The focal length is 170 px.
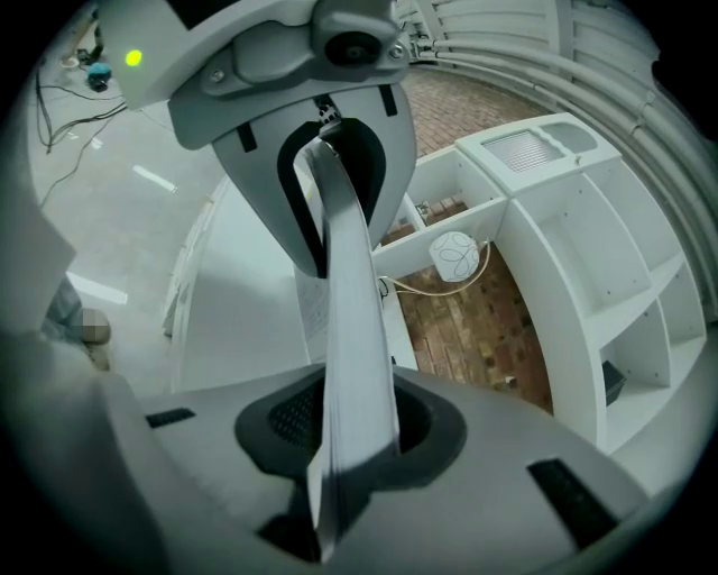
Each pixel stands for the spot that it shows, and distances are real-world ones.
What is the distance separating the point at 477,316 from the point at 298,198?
671mm

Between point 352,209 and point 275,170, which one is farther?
point 352,209

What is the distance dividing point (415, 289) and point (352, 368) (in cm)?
65.8

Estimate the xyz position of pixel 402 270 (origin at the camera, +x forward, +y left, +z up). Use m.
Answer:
(0.580, -0.156, 0.044)

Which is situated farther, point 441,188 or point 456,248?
point 441,188

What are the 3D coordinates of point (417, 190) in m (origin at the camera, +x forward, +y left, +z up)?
(0.582, -0.231, 0.354)

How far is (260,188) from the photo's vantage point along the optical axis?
0.064 metres

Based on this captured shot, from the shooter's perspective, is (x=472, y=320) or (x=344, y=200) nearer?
(x=344, y=200)

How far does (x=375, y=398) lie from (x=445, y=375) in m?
0.632

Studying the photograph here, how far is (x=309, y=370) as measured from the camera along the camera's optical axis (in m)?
0.092

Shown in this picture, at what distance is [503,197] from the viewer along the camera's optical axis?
0.328 m

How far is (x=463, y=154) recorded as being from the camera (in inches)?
16.20

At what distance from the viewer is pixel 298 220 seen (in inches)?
3.21

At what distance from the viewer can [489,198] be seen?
390 millimetres

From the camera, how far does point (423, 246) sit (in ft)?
1.508

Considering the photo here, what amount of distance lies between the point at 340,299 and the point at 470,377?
2.184 ft

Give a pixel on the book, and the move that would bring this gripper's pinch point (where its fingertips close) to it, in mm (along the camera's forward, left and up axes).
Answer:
[350, 281], offset (-36, -4, 54)

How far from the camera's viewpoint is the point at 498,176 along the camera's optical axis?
328 millimetres
